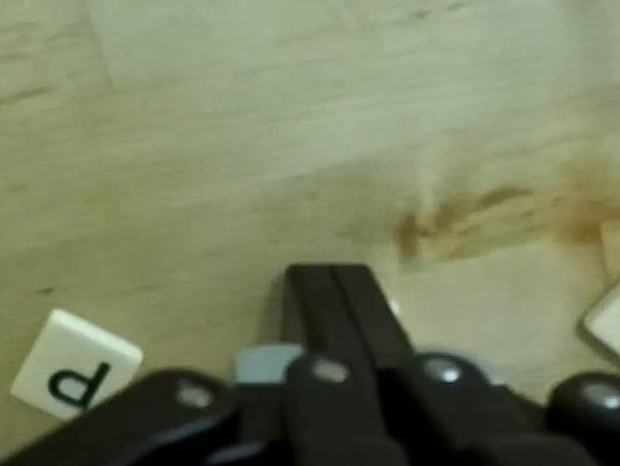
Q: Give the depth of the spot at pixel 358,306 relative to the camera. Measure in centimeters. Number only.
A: 15.2
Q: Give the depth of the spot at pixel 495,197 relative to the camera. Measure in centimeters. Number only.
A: 17.5
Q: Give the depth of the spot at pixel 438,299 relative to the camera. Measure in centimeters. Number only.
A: 18.1
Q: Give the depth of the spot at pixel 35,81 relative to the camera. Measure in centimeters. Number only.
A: 15.7
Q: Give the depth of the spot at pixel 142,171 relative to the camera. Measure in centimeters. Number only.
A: 16.5
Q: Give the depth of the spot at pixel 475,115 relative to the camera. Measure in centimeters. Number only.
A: 17.0
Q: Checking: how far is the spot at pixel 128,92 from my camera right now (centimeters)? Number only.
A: 16.0
